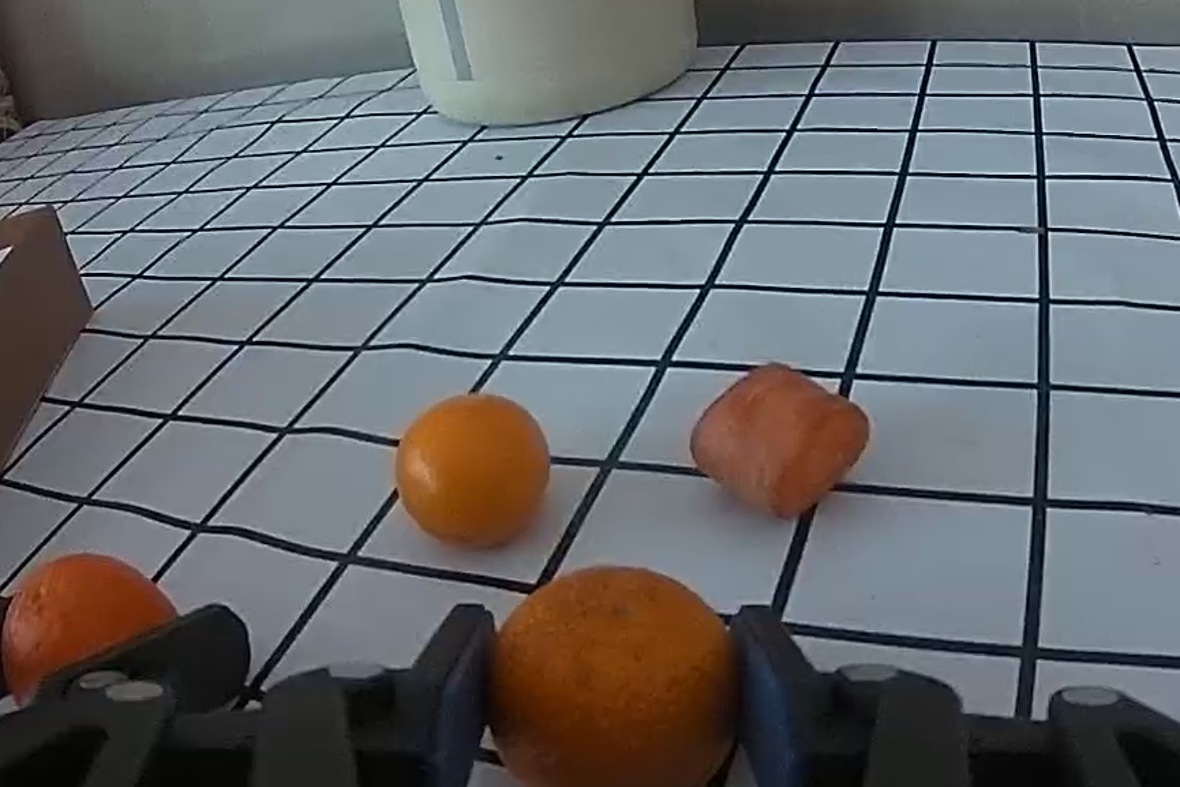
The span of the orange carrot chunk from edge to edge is 2.9 centimetres.
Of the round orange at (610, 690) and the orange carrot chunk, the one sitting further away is the orange carrot chunk.
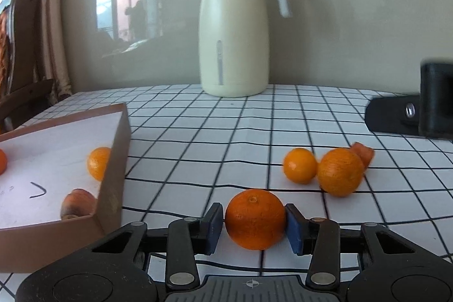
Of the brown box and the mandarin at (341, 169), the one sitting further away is the mandarin.
